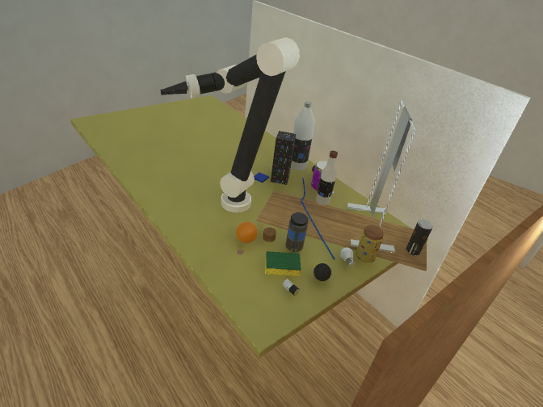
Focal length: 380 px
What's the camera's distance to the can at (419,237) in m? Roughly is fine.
From the lens, the can at (419,237) is about 1.3 m away.
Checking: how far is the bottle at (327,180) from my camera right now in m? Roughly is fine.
The bottle at (327,180) sits 1.5 m from the camera.
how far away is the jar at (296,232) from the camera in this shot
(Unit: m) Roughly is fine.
From where the picture was taken, the jar at (296,232) is about 1.2 m away.
